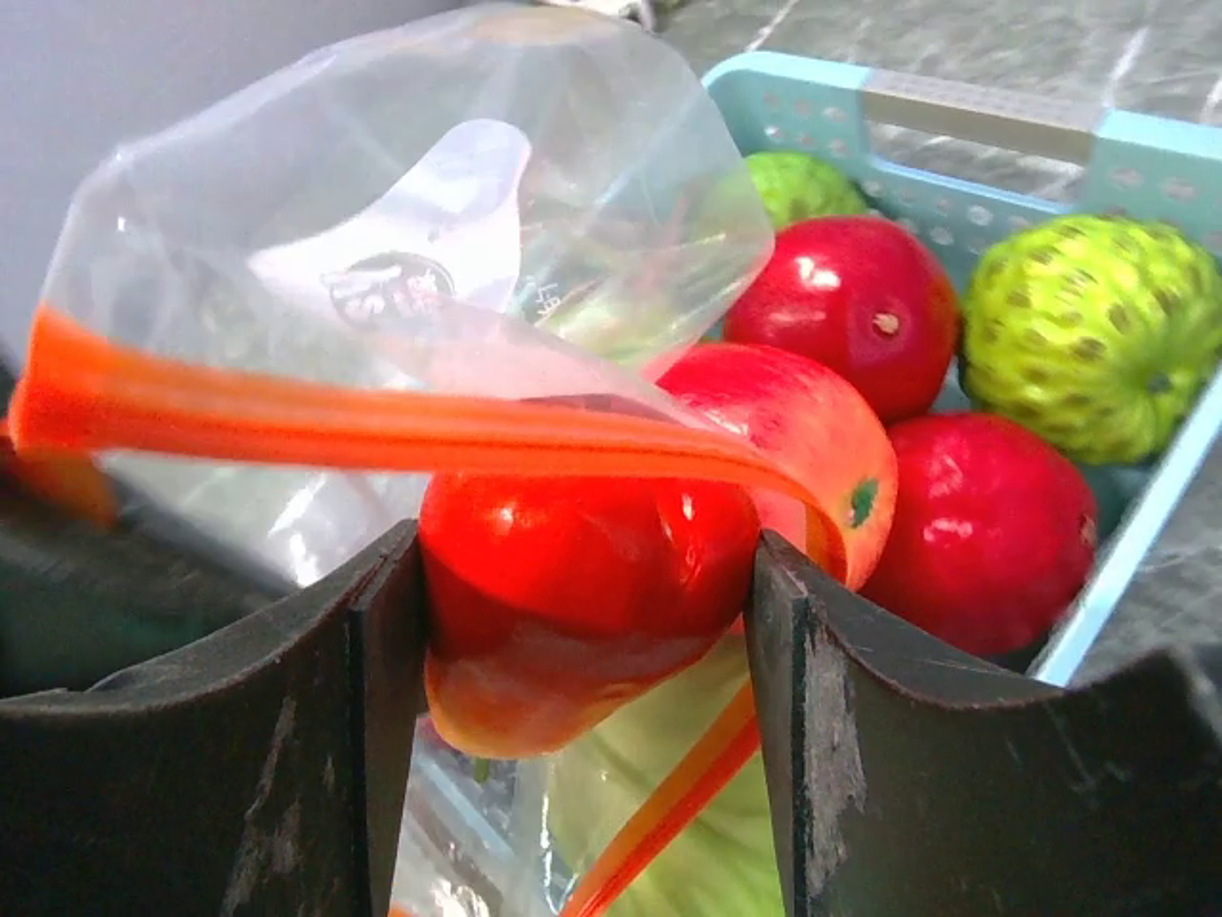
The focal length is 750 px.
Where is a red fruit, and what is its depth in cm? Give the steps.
Location: (850, 295)
Edge pixels: (769, 259), (952, 355)
Span in pixels = √((952 − 769)² + (355 − 259)²) = 207 px
Actual span ≈ 6.4 cm
Depth = focal length × actual span ÷ span in pixels = 750 × 6.4 ÷ 207 = 23.2 cm
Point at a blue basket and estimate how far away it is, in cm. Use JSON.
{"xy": [1148, 167], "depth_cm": 21.7}
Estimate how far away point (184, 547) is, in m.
0.141
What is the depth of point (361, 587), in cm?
10.9
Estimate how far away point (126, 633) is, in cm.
12.8
